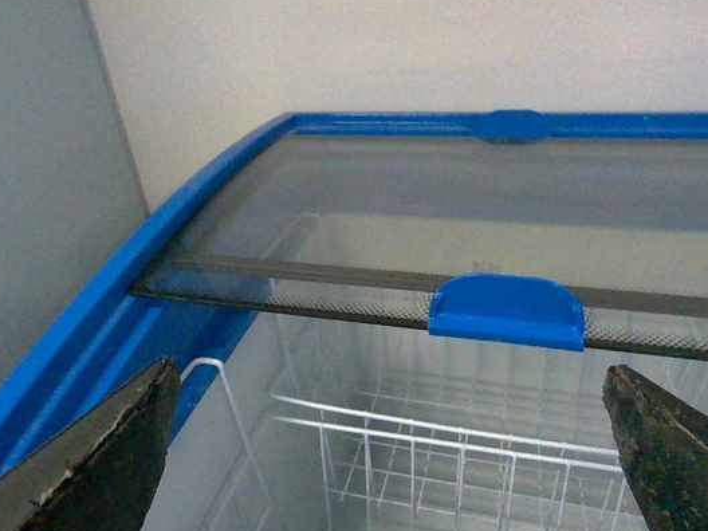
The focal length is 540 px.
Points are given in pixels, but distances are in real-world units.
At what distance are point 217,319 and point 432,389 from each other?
1.247ft

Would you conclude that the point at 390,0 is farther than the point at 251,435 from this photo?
Yes

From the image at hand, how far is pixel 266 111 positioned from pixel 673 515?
2.059 ft

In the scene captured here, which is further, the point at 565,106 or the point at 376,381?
the point at 376,381

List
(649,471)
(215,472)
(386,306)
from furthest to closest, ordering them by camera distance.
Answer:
(215,472) → (386,306) → (649,471)

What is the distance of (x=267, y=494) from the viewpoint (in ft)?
1.496

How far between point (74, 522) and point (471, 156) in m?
0.481

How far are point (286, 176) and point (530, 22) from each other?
294 millimetres

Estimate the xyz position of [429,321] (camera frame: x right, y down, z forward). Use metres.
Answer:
(0.041, 0.030, 0.293)

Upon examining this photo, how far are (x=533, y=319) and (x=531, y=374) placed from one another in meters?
0.410

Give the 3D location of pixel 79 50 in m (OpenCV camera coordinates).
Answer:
(-0.321, -0.252, 0.616)

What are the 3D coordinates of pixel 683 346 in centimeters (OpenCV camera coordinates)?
(16.4, 4.0, 26.7)

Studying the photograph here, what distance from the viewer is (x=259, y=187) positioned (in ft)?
1.569

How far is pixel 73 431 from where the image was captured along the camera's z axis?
7.6 centimetres

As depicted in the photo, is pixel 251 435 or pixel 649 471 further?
pixel 251 435

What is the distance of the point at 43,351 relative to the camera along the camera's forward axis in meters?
0.304

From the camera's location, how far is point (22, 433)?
276 mm

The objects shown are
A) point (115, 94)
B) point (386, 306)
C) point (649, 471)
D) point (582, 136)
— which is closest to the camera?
point (649, 471)

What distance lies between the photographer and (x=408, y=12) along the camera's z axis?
55.9cm

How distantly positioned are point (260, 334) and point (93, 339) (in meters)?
0.153

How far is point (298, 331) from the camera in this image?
53.2cm

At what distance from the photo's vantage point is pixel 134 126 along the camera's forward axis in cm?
69.4

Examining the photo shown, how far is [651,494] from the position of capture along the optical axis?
8.7 cm
